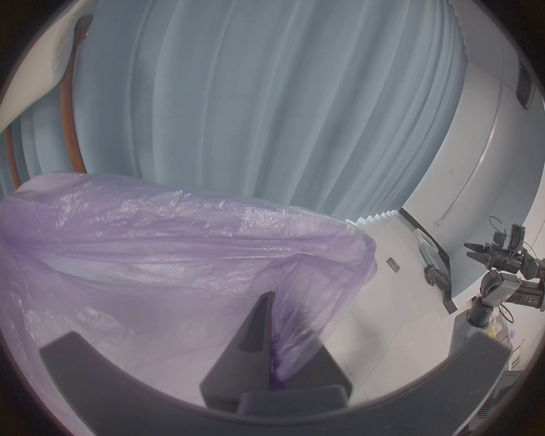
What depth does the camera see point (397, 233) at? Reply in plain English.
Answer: 124.6 centimetres or so.
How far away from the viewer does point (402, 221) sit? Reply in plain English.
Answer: Its depth is about 155.0 centimetres.
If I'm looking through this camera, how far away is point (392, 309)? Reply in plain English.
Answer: Roughly 59.3 centimetres from the viewpoint.
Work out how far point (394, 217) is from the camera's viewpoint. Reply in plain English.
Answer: Roughly 156.9 centimetres.
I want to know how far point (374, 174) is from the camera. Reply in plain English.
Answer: That's 75.7 centimetres.
